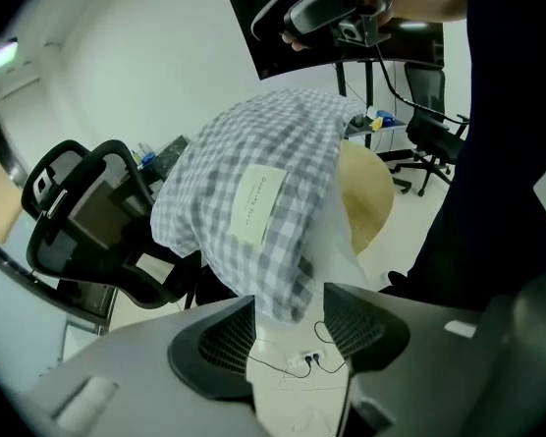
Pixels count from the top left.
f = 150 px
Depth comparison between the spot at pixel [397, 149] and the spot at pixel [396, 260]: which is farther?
spot at pixel [397, 149]
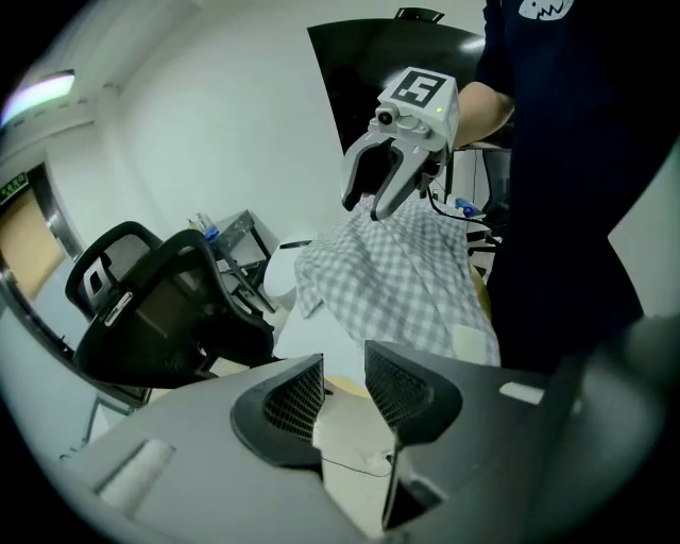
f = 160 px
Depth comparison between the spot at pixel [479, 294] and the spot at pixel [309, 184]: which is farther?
spot at pixel [309, 184]
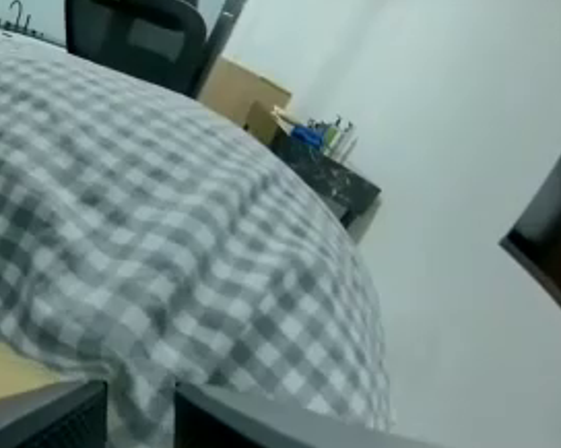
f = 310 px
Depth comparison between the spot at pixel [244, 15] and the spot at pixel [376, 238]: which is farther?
spot at pixel [244, 15]
